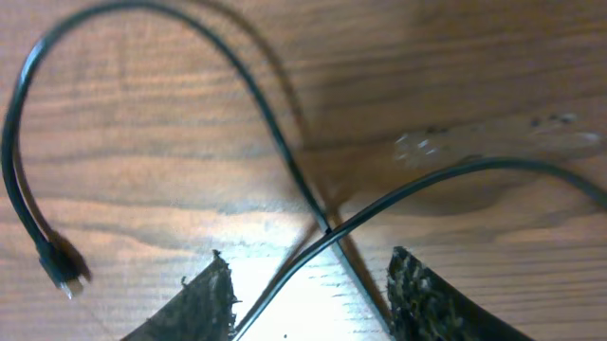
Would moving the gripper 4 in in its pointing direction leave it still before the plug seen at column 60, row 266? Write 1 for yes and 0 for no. 0
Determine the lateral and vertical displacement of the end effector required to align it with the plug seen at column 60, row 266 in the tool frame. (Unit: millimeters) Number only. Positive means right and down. (-123, 39)
